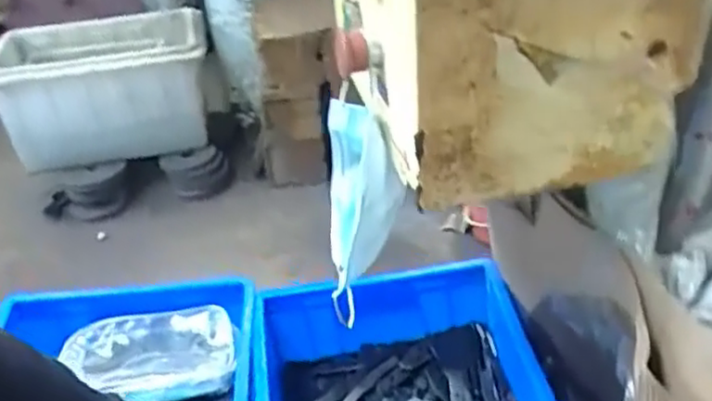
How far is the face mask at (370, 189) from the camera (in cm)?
59.0
